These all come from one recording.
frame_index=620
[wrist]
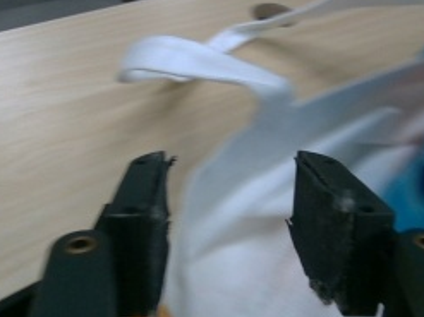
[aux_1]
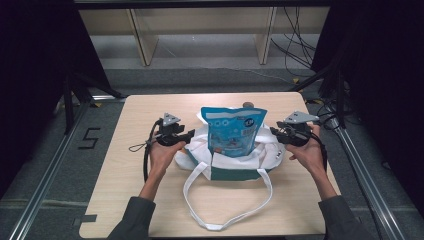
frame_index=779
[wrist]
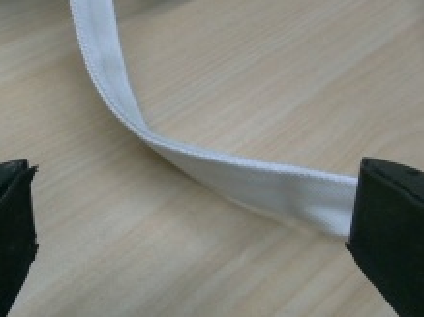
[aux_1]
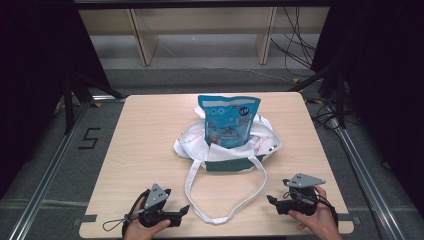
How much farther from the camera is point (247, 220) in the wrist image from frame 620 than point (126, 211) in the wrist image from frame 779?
6.0 cm.
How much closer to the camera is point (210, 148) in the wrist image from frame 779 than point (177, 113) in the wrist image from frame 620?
11.4 cm.
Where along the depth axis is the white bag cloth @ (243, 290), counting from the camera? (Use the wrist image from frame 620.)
~19.5 cm.
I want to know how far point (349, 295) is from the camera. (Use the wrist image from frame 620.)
~7.7 cm.
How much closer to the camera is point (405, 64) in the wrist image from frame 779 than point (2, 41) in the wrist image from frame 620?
8.0 cm.
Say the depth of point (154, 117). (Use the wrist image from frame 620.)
~29.2 cm.
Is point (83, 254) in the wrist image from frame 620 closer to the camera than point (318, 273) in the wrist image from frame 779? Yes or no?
Yes.
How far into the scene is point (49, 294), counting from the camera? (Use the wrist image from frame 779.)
~13.6 cm.
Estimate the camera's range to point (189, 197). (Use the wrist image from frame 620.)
~22.6 cm.
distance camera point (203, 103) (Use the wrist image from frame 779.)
~19.6 cm.
